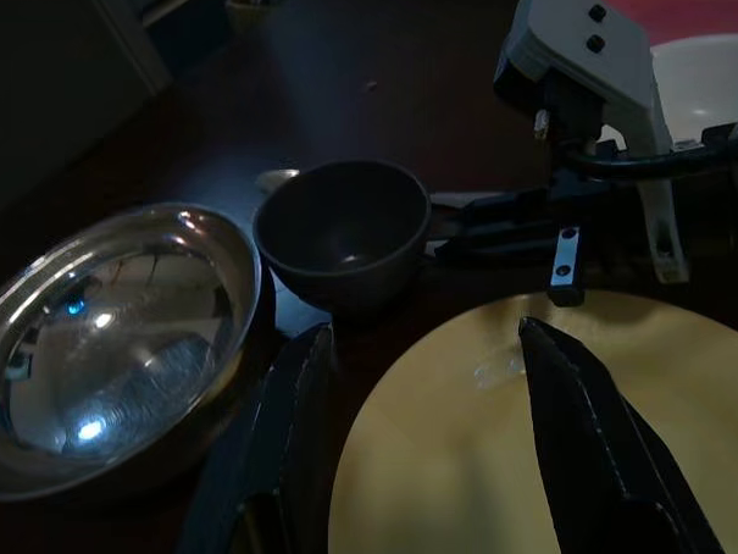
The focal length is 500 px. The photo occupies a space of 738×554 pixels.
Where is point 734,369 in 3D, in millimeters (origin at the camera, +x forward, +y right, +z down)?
(205, 155, 39)

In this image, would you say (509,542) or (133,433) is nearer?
(509,542)

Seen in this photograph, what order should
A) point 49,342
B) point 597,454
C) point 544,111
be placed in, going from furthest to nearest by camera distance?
point 49,342
point 544,111
point 597,454

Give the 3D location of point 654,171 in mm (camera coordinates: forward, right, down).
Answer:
(141, 83, -31)

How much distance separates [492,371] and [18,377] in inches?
9.24

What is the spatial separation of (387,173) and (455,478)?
0.518 ft

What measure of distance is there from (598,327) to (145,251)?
24.5 centimetres

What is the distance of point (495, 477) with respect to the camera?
210 millimetres

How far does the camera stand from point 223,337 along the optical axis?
0.844 feet

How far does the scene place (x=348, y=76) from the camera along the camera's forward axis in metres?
0.47

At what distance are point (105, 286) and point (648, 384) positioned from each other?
0.924 feet

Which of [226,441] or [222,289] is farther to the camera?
[222,289]

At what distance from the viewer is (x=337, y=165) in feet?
0.93

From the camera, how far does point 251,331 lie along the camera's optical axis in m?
0.22

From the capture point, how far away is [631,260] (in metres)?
0.20

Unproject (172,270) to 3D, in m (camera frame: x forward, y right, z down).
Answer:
(0.281, -0.110, -0.004)

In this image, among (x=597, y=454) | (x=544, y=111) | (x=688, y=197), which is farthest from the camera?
(x=688, y=197)

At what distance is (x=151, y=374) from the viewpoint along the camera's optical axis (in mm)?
259

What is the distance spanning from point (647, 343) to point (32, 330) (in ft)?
1.01

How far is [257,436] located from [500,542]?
0.16 metres

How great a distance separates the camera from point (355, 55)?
50.0 centimetres

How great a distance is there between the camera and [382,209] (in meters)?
0.29

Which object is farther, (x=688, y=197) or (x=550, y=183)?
(x=550, y=183)
